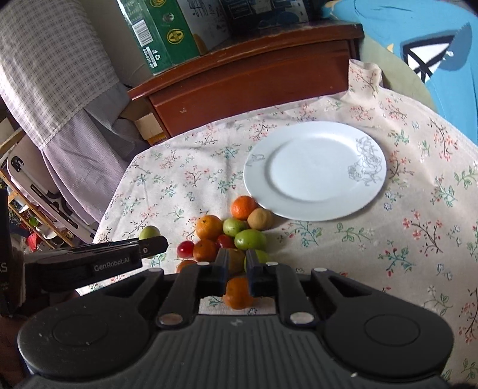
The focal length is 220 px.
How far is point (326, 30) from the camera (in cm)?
28.5
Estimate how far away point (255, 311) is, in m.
0.20
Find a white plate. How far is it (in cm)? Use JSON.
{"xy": [311, 171], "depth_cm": 29.6}
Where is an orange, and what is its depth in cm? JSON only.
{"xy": [243, 206], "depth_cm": 27.1}
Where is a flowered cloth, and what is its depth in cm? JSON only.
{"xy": [412, 245], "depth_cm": 17.6}
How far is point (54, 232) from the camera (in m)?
0.74
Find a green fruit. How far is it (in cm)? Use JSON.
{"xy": [248, 239], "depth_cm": 23.2}
